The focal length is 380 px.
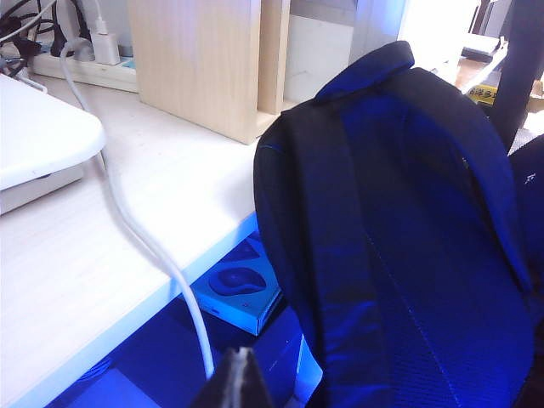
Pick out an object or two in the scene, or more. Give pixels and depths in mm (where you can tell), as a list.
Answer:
- white desk (76, 255): 312 mm
- power strip (93, 67): 598 mm
- backpack (407, 229): 422 mm
- blue box (242, 293): 645 mm
- white cable (178, 275)
- pale wood partition (205, 60): 467 mm

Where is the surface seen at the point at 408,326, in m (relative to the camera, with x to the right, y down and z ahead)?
(0.129, 0.122, 0.387)

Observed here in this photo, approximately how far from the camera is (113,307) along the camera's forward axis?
277 millimetres

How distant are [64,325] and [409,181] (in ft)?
1.187

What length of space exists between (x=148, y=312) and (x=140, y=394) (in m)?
0.717

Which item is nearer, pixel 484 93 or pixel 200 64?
pixel 200 64

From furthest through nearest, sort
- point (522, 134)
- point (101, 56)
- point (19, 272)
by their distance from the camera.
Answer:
point (522, 134) → point (101, 56) → point (19, 272)

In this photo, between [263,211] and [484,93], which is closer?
[263,211]

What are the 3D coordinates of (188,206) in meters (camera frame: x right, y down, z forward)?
(-0.090, 0.002, 0.380)

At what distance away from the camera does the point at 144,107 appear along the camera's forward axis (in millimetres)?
557

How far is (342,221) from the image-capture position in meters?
0.338

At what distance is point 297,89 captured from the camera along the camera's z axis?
558mm

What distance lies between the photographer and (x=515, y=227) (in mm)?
446

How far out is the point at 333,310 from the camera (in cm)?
33.0

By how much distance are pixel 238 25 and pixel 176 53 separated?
0.115 meters

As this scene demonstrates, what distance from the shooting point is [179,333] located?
65.9 centimetres

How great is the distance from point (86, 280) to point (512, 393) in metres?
0.506

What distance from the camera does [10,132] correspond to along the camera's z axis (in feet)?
1.165
